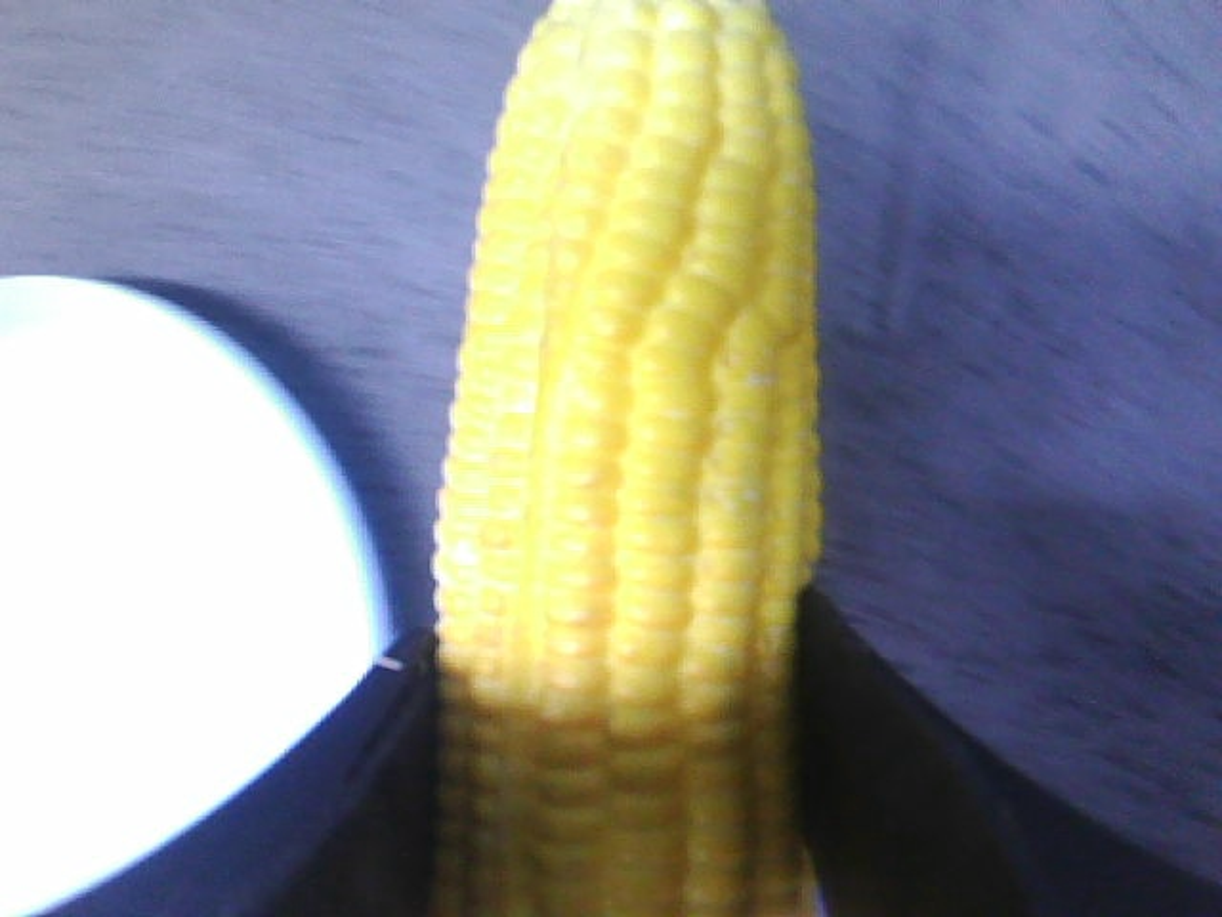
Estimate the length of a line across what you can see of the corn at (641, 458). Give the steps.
Physical size: about 4.4 cm
Edges: (447, 458), (814, 458)
Size in the image = 814 - 447 = 367 px
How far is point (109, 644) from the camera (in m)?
0.23
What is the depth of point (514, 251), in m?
0.11
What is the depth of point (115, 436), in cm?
23.1
